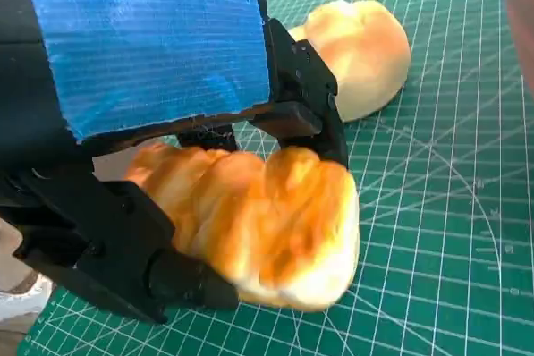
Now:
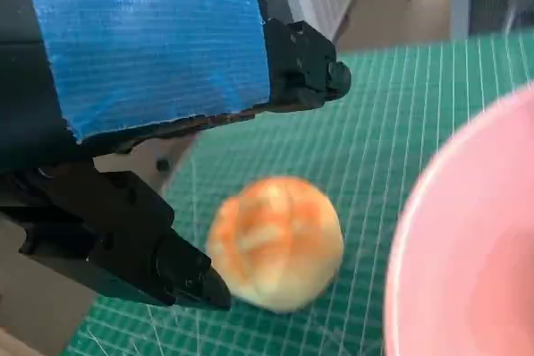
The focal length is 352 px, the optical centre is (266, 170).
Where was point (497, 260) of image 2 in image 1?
out of view
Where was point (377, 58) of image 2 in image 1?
out of view
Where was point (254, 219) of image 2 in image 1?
[325, 22]
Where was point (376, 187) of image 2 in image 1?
[436, 26]
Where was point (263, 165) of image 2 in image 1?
hidden
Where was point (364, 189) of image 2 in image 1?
[424, 29]
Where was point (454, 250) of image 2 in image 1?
out of view
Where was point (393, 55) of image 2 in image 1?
out of view
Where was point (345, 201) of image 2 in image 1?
hidden
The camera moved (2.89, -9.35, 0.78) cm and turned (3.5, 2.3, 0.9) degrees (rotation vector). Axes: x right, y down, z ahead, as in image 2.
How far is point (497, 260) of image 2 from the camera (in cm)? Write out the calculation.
In image 1: out of view, so can't triangulate
Estimated depth ≈ 13.2 cm
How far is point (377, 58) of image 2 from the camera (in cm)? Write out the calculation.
In image 1: out of view, so can't triangulate
Estimated depth ≈ 33.0 cm
